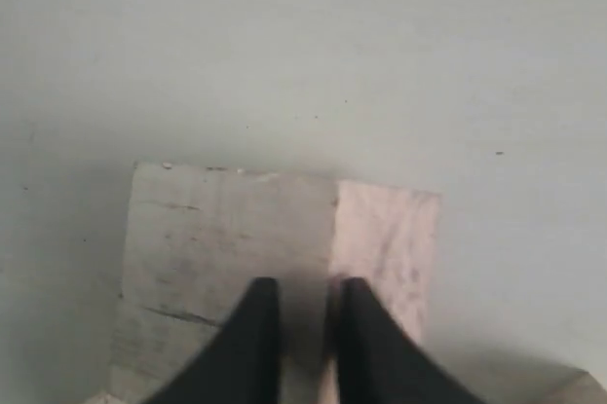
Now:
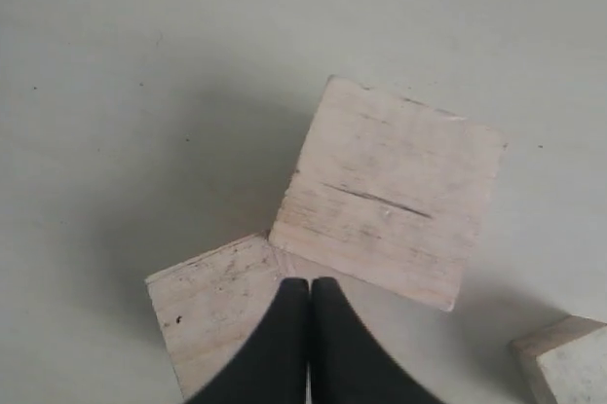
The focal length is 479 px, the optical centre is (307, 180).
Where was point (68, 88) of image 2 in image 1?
out of view
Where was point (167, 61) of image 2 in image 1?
[38, 147]
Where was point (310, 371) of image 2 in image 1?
on the gripper
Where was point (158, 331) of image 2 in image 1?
out of view
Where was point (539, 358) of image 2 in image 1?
out of view
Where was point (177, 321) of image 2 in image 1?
out of view
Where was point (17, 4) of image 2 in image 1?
out of view
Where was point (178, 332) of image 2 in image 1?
out of view
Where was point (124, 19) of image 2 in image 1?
out of view
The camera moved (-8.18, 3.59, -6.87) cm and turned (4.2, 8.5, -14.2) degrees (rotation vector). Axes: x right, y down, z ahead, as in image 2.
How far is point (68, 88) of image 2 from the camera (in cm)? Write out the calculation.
Match in image 1: out of view, so can't triangulate
Estimated depth: about 30.2 cm
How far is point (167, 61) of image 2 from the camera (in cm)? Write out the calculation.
Match in image 1: (38, 147)
Lens distortion: small
With the camera's turn undone = (38, 147) rotated by (-4.2, -8.5, 14.2) degrees = (-47, 100)
Parallax in x = -47 - 167 = -214 px
Pixels from centre = -47 - 307 = -354 px
Depth = (focal length * move right - pixels from centre * move ahead) / parallax = (479 * (-8.18) - (-354) * (-6.87)) / (-214) = (-3918.22 - 2431.98) / (-214) = -6350.2 / (-214) = 29.7 cm
